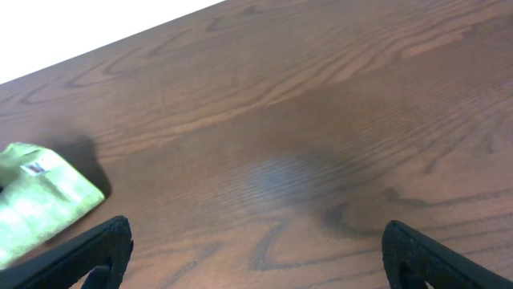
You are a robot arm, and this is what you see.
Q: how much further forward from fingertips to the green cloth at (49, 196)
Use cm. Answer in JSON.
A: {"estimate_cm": 20.9}
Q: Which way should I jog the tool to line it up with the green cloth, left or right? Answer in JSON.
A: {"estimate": "left"}
